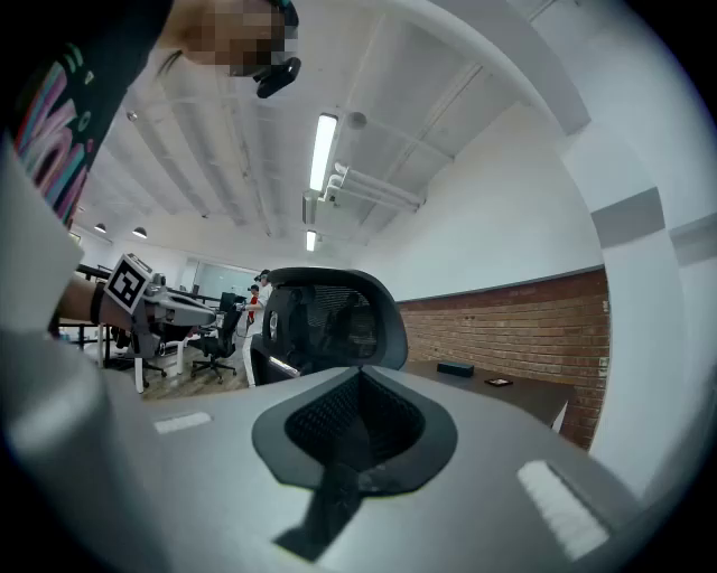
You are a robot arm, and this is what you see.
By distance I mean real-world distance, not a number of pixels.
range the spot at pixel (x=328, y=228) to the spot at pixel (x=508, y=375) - 3.8 m
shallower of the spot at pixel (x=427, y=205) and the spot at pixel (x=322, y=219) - the spot at pixel (x=427, y=205)
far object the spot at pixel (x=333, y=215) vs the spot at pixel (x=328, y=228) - the spot at pixel (x=328, y=228)
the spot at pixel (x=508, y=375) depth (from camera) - 0.9 m
